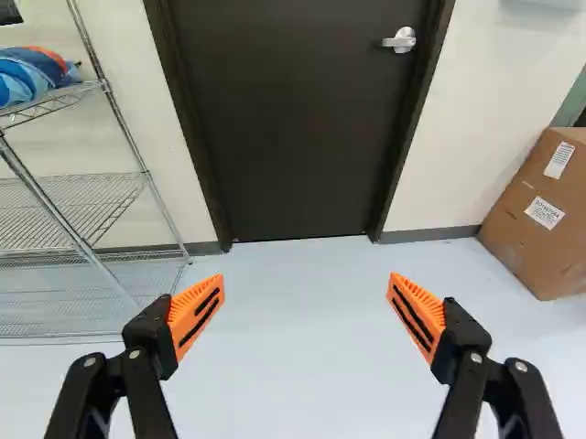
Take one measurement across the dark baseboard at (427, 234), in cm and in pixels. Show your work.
Actual span ≈ 65.6 cm
Edge pixels: (379, 238), (478, 230)
Span in pixels = sqrt((478 - 379)^2 + (238 - 230)^2) = 99 px
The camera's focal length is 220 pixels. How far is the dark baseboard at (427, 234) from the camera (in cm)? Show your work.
Distance from the camera = focal length * actual span / span in pixels = 220 * 65.6 / 99 = 145.8 cm
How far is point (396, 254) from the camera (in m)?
1.29
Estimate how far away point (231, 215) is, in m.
1.24
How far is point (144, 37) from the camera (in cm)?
69.6
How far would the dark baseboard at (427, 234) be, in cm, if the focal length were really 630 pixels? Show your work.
Distance from the camera = focal length * actual span / span in pixels = 630 * 65.6 / 99 = 417.5 cm
